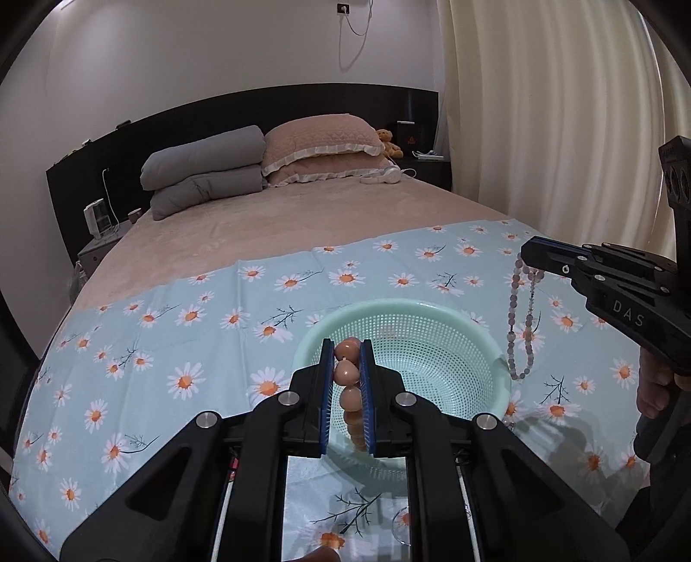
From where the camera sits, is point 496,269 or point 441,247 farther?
point 441,247

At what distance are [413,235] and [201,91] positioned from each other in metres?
1.55

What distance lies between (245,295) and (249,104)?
1412 millimetres

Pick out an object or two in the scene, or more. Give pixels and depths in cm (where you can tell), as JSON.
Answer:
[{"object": "light blue daisy-print cloth", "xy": [181, 341], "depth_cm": 36.0}, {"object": "silver ring", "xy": [401, 525]}, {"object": "mint-green mesh basket", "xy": [470, 333]}, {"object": "orange-brown bead bracelet", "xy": [346, 374]}]

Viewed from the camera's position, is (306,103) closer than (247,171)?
No

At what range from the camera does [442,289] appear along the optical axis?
0.45 m

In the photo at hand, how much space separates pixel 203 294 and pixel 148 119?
147.8 centimetres

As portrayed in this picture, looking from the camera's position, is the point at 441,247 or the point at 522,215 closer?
the point at 441,247

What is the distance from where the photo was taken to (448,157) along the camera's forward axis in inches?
63.30

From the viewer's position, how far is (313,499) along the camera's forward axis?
18.5 cm

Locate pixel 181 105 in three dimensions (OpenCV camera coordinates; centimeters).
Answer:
(-97.6, -104.5, 110.5)

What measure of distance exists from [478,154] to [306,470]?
172.3cm

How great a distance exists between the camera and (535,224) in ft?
3.59

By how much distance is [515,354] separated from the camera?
12.22 inches

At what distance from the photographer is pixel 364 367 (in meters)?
0.10

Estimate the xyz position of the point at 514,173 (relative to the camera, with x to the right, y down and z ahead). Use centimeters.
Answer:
(90.7, -57.9, 113.5)

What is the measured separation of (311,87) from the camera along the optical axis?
4.403ft

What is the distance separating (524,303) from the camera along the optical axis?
1.289ft
